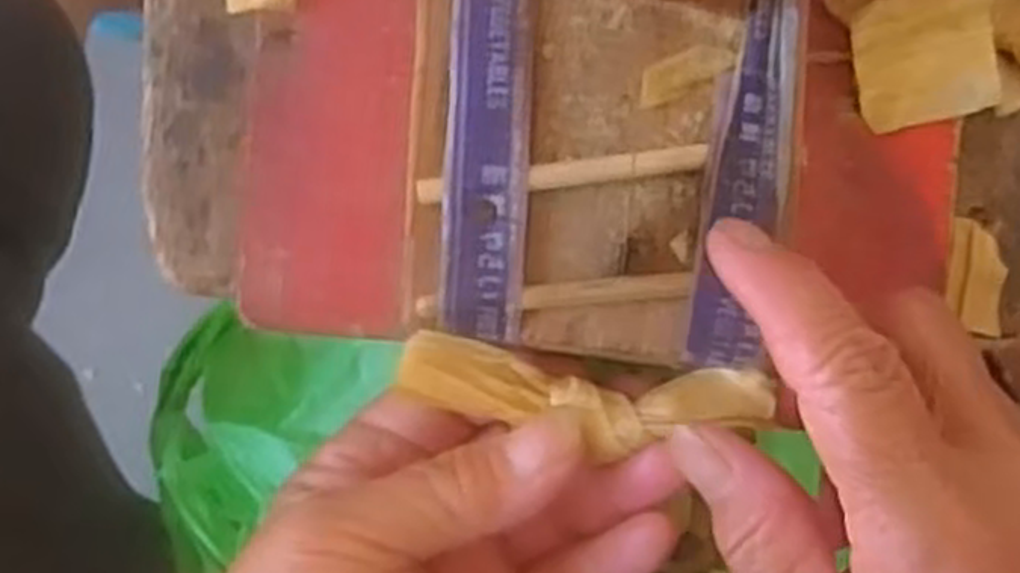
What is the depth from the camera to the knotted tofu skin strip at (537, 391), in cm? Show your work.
Edges: (393, 379), (770, 426)
Actual span parallel to the image plane ≈ 8.6 cm
Span in the image = √((770 − 393)² + (426 − 379)²) = 380 px
Focal length ≈ 1180 px
Distance from the camera = focal length × actual span / span in the image = 1180 × 8.6 / 380 = 26.7 cm
